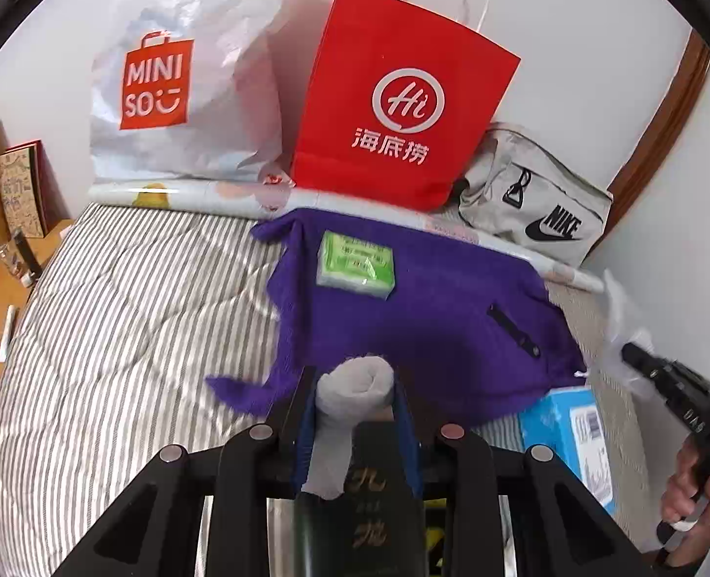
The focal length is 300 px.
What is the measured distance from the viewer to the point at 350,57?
25.1 cm

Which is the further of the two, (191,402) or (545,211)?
(545,211)

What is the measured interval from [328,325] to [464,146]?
288 millimetres

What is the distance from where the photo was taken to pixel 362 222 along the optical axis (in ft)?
1.05

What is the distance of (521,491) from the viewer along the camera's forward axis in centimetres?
5.5

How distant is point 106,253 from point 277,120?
248 millimetres

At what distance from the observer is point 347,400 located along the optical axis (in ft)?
0.34

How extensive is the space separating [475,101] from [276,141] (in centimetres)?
25.1

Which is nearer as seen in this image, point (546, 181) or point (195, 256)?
point (195, 256)

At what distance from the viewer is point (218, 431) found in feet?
0.61

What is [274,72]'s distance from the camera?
282mm

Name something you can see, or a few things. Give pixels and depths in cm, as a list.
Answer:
- rolled grey sock (353,387): 10.6 cm
- purple garment (409,311): 30.4 cm
- striped bed cover (115,331): 20.0 cm

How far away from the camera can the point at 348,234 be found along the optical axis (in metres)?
0.32

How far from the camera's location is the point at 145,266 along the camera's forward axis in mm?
246

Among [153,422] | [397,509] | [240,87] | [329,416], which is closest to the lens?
[329,416]

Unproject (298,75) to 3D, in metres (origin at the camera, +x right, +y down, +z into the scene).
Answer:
(-0.068, -0.258, 0.293)

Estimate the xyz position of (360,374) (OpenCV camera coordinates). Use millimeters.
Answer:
(2, 32, 110)

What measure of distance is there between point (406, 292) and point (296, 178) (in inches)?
8.26
